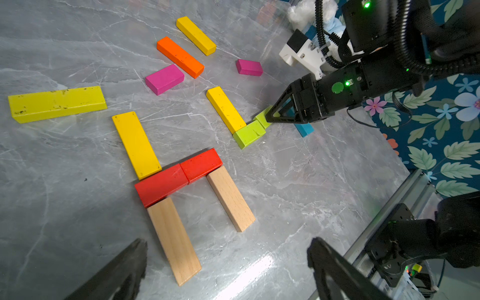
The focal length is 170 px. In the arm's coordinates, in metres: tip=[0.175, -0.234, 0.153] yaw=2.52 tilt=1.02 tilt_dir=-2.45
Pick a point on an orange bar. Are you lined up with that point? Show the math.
Orange bar: pixel (167, 47)
Spot straight below the gripper: (191, 248)
Error right in the picture ≈ -0.080 m
Error up in the picture ≈ 0.308 m
Picture right, in the arm's axes = (cos(yaw), sin(yaw)) = (cos(2.52), sin(2.52)) = (-0.813, 0.582)
Picture up, in the arm's axes = (-sin(yaw), cos(yaw)) = (-0.582, -0.813)
Move = error right × picture right + error up × picture up = -0.080 × (-0.813, 0.582) + 0.308 × (-0.582, -0.813) = (-0.114, -0.297) m
Goal = tip + move = (0.175, -0.234) + (-0.114, -0.297) = (0.061, -0.531) m
Length of the move = √((-0.114)² + (-0.297)²) = 0.318 m
Lined up (within 0.02 m)? 0.318 ≥ 0.02, so no
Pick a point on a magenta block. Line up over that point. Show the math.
Magenta block: pixel (164, 79)
Spot straight below the gripper: (191, 248)
Error right in the picture ≈ -0.073 m
Error up in the picture ≈ 0.232 m
Picture right, in the arm's axes = (cos(yaw), sin(yaw)) = (cos(2.52), sin(2.52)) = (-0.813, 0.582)
Picture up, in the arm's axes = (-sin(yaw), cos(yaw)) = (-0.582, -0.813)
Move = error right × picture right + error up × picture up = -0.073 × (-0.813, 0.582) + 0.232 × (-0.582, -0.813) = (-0.076, -0.231) m
Goal = tip + move = (0.175, -0.234) + (-0.076, -0.231) = (0.099, -0.465) m
Length of the move = √((-0.076)² + (-0.231)²) = 0.243 m
Lined up before the move (within 0.02 m)? 0.243 ≥ 0.02, so no
